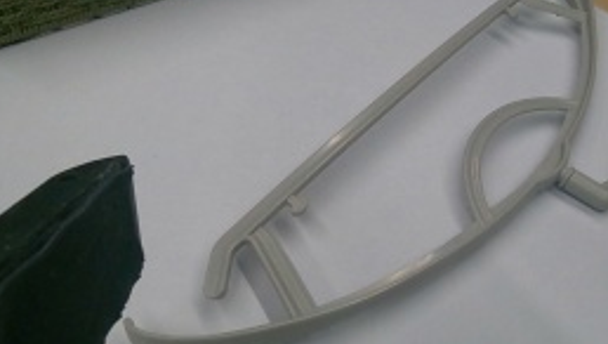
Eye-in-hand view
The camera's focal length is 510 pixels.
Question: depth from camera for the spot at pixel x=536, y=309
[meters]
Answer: 0.231

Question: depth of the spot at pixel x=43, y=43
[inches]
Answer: 14.9

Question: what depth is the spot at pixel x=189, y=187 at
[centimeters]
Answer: 28.7

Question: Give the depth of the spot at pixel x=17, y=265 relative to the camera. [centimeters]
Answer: 6.4

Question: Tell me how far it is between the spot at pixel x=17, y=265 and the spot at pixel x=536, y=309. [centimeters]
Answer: 22.4

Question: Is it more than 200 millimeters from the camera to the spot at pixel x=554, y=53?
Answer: Yes

